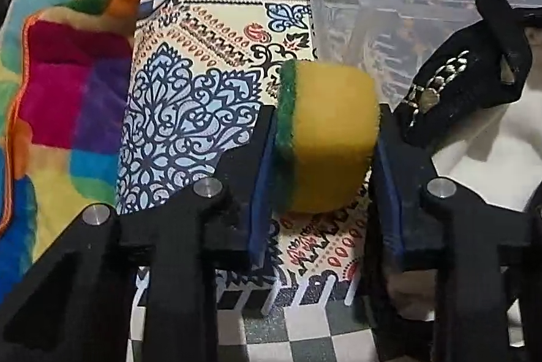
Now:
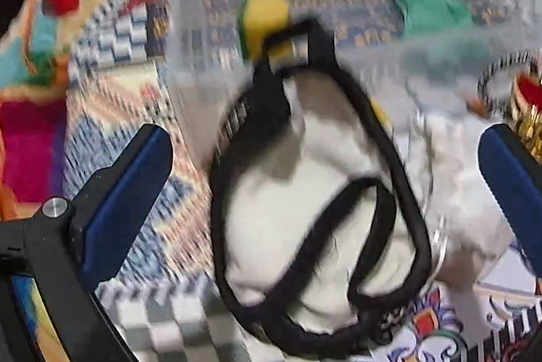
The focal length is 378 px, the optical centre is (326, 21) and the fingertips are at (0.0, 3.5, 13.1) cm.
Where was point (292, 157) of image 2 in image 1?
[493, 129]
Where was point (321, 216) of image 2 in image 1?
[538, 202]
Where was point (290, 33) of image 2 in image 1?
out of view
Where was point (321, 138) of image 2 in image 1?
[523, 113]
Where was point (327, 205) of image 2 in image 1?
[540, 190]
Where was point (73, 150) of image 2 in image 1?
[144, 87]
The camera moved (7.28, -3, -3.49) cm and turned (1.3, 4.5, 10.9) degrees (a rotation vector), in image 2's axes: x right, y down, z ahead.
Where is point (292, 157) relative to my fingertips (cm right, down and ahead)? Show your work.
In image 1: (493, 129)
Lens distortion: too large to triangulate
Depth by eye ≈ 16.3 cm
Right of the camera ≈ -1.6 cm
Down from the camera ≈ 6.1 cm
Offset = (right, down, depth) - fingertips = (-1.6, 6.1, 16.3) - (0.0, 3.5, 13.1) = (-1.6, 2.6, 3.2) cm
Would closing now pinch that exact spot? no
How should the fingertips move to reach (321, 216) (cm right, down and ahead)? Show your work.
In image 1: (538, 202)
Lens distortion: too large to triangulate
Depth by eye ≈ 13.7 cm
Right of the camera ≈ -0.2 cm
Down from the camera ≈ 7.8 cm
Offset = (right, down, depth) - fingertips = (-0.2, 7.8, 13.7) - (0.0, 3.5, 13.1) = (-0.2, 4.3, 0.6) cm
Would closing now pinch that exact spot? no
